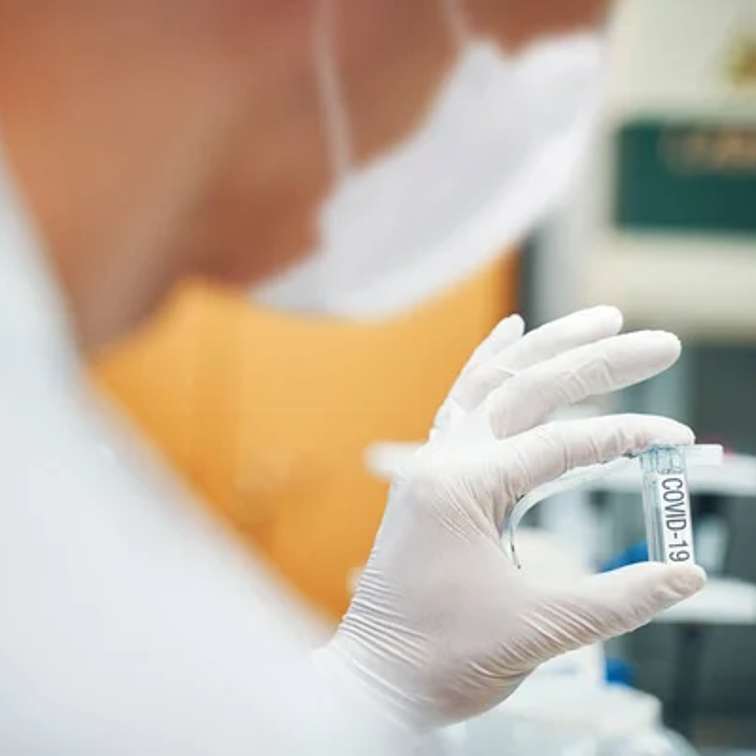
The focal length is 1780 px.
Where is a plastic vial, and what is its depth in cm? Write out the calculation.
Location: (668, 505)
Opposite edges: (660, 446), (673, 562)
Apparent size = √((673 - 660)² + (562 - 446)²) = 117 px
Real size ≈ 4.3 cm
Depth = focal length · real size / apparent size = 1780 · 4.3 / 117 = 65.4 cm
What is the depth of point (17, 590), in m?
0.410
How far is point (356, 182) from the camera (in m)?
0.860
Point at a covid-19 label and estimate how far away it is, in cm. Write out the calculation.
Location: (675, 518)
Opposite edges: (670, 475), (681, 562)
Apparent size = √((681 - 670)² + (562 - 475)²) = 88 px
Real size ≈ 3.2 cm
Depth = focal length · real size / apparent size = 1780 · 3.2 / 88 = 64.7 cm
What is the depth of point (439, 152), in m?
0.906
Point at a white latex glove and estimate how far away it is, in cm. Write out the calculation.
Location: (458, 509)
Opposite edges: (397, 721), (613, 309)
Apparent size = √((613 - 397)² + (721 - 309)²) = 465 px
Real size ≈ 16.9 cm
Depth = focal length · real size / apparent size = 1780 · 16.9 / 465 = 64.7 cm
